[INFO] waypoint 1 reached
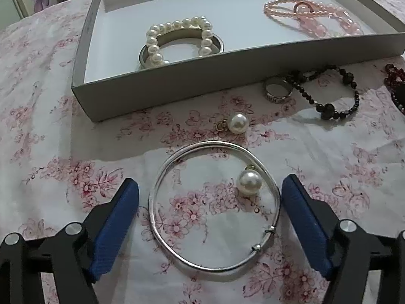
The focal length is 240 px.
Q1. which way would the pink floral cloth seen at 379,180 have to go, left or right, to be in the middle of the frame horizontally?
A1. left

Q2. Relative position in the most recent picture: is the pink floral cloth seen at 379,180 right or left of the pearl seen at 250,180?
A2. right

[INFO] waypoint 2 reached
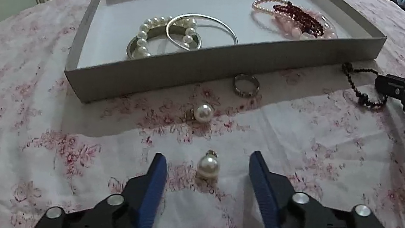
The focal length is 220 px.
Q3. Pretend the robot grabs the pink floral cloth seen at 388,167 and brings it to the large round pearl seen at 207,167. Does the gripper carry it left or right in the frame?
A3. left

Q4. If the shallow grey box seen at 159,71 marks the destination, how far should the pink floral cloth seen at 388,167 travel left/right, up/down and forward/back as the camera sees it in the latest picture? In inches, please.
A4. left 7.1 inches, up 2.9 inches, forward 1.0 inches

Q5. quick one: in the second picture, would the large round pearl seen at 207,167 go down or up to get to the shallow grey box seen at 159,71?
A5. up

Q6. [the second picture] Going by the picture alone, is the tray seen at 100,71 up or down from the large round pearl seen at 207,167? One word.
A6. up

